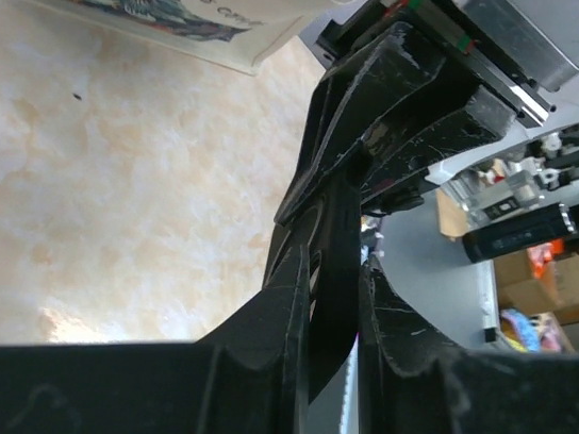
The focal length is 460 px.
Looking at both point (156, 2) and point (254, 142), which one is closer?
point (156, 2)

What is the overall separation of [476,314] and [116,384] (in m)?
0.943

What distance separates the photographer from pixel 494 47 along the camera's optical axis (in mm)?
159

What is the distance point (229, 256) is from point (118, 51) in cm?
22.1

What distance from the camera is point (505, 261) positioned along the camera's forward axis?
9.348ft

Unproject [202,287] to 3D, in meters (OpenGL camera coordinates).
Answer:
(-0.077, -0.064, -0.426)

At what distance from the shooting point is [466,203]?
1.025 meters

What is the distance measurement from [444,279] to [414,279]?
0.117 m

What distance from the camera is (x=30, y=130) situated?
356 mm

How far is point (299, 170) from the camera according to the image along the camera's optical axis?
241mm

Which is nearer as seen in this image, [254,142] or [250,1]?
[250,1]

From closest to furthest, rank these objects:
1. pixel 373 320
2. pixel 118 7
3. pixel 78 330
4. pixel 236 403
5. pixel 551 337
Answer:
pixel 236 403
pixel 373 320
pixel 78 330
pixel 118 7
pixel 551 337

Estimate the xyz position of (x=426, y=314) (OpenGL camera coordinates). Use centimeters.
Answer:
(21.9, -15.6, -72.2)

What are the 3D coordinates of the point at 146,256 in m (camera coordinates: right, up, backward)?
(-0.118, -0.033, -0.395)

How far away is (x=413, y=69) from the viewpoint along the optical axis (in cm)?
15.8

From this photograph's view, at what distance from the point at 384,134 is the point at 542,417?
180mm

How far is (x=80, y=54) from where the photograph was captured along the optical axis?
0.411 meters

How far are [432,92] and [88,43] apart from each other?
1.164 ft

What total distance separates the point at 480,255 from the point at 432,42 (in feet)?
2.807

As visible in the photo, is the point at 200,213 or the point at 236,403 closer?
the point at 236,403

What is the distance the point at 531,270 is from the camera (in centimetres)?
270.6

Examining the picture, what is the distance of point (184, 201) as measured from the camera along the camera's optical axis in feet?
1.454

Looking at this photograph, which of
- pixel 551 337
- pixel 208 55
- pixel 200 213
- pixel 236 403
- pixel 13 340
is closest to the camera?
pixel 236 403
